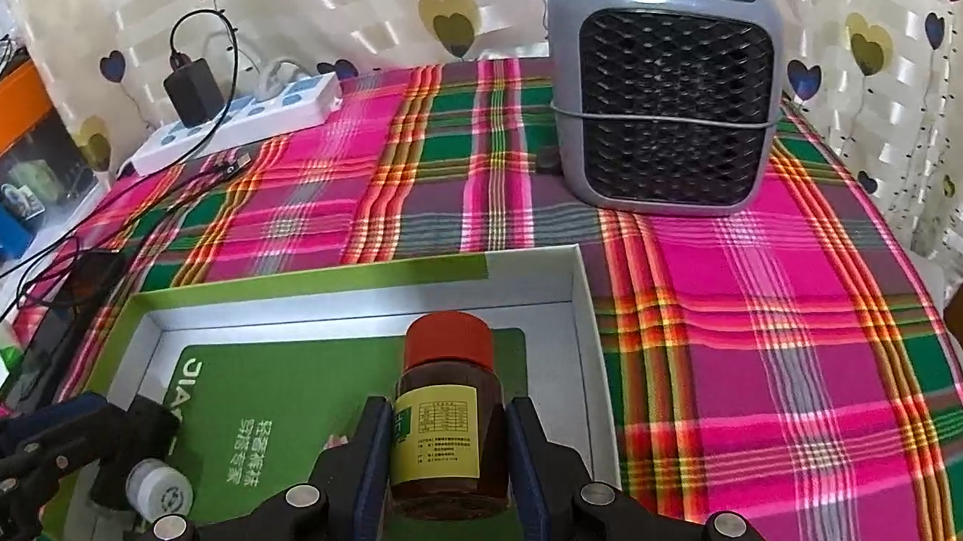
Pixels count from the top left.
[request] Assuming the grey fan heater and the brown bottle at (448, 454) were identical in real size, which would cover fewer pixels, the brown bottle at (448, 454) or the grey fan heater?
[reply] The grey fan heater.
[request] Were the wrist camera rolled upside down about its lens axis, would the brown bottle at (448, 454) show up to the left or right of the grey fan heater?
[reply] Right.
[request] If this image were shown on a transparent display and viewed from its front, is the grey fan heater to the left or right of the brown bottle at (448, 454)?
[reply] Right.
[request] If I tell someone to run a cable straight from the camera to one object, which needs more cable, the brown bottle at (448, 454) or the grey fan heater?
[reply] The grey fan heater.
